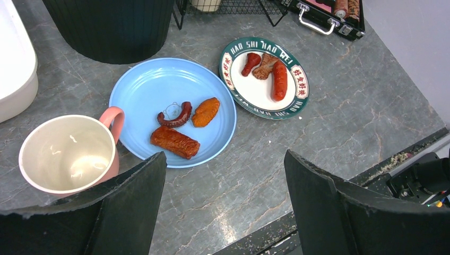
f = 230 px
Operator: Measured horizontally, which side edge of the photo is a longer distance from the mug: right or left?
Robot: right
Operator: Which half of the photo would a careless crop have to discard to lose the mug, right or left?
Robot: left
